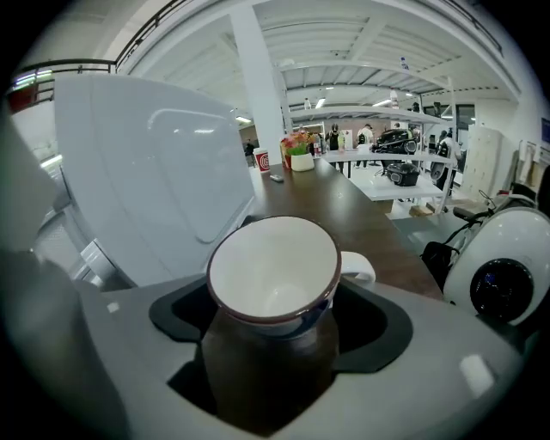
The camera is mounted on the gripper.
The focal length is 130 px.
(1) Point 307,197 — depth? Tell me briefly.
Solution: Looking through the camera, point 307,197 is about 12.4 inches away.
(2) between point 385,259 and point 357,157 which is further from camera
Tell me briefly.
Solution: Given point 385,259 and point 357,157, the farther one from the lens is point 357,157.
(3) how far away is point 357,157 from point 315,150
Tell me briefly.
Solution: A string stretched from point 315,150 to point 357,157 would measure 14.6 inches.
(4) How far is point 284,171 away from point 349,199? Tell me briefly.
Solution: The estimated distance from point 349,199 to point 284,171 is 17.3 inches.
